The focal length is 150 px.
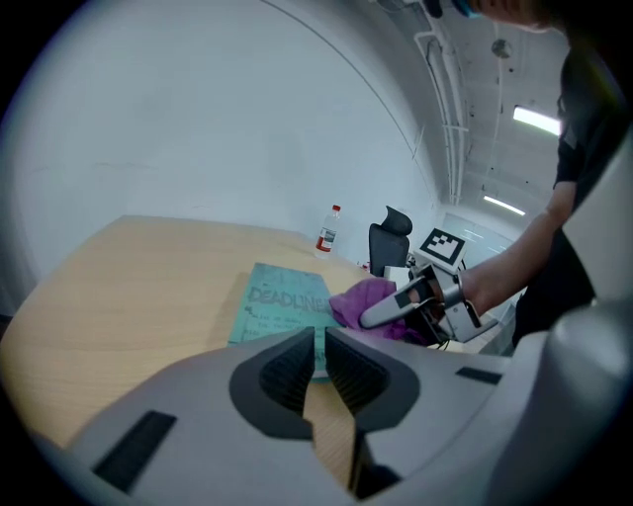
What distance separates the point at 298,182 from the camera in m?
0.883

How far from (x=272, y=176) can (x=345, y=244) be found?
0.910 metres

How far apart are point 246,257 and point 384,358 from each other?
44.9cm

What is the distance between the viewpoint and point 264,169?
733 mm

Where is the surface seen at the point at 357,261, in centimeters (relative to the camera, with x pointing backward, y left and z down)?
(-167.4, -47.0, 9.2)

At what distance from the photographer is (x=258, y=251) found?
508 millimetres

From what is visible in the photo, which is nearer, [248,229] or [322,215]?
[248,229]

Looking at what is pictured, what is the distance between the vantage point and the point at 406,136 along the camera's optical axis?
4.312 feet

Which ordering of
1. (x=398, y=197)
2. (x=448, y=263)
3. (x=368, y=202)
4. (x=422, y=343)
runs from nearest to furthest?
(x=448, y=263), (x=422, y=343), (x=368, y=202), (x=398, y=197)

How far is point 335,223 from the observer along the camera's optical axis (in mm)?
602

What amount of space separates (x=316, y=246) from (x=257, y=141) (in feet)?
2.089

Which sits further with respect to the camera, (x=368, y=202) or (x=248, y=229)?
(x=368, y=202)

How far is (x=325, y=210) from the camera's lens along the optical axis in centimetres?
110.4

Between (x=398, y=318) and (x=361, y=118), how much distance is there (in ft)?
4.574

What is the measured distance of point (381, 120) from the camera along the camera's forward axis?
1.019 m

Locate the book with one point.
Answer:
(282, 301)

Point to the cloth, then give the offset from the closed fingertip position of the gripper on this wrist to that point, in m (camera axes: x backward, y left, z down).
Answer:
(366, 297), offset (-0.100, -0.066, 0.013)

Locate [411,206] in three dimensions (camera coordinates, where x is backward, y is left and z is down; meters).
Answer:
(-2.069, -1.507, -0.751)

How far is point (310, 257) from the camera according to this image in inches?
24.10
